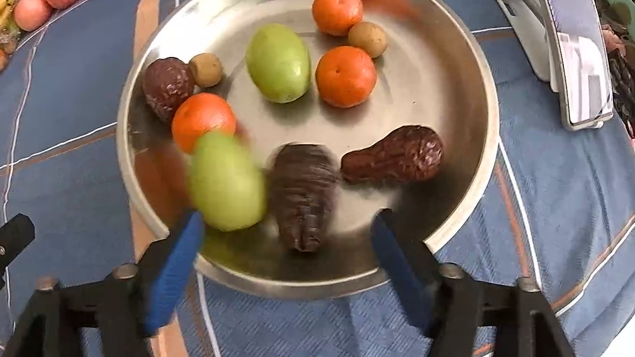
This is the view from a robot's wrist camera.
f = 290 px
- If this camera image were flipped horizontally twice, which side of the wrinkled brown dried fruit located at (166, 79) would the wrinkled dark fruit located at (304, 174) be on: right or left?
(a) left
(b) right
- (b) right
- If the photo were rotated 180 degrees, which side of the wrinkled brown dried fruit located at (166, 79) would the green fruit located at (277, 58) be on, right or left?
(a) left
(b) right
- (a) left
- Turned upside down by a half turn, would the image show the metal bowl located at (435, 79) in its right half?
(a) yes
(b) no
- (b) no
